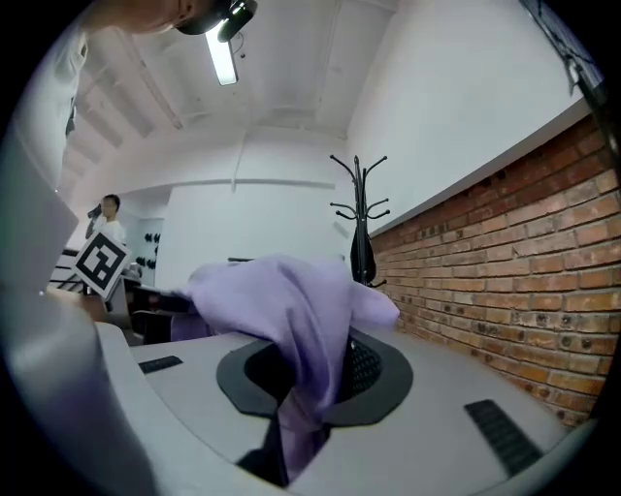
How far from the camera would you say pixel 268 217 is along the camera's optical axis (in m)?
1.57

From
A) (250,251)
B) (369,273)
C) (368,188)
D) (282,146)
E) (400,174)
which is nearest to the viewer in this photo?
(369,273)

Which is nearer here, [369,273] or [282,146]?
[369,273]

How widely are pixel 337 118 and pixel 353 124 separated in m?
0.32

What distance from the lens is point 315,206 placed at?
1657 millimetres

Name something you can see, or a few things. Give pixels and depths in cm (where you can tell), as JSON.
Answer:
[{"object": "rack", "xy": [360, 219], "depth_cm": 67.1}, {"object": "lilac cloth", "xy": [291, 328]}]

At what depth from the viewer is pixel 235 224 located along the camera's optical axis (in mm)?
1511

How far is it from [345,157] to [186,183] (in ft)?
7.08

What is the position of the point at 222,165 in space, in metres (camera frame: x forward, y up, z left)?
(1.556, 1.045, 1.162)

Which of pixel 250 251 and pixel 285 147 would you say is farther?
pixel 285 147

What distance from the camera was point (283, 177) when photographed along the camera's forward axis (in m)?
1.62

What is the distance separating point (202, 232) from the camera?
56.74 inches

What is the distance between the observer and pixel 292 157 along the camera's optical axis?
5.515 feet

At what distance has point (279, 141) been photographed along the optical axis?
1.70 metres

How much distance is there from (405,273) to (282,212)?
4.345ft

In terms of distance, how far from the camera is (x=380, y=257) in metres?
1.23

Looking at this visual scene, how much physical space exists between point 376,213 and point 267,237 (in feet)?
3.62

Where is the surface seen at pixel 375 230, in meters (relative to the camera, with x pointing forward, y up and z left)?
(1.068, 0.127, -0.478)
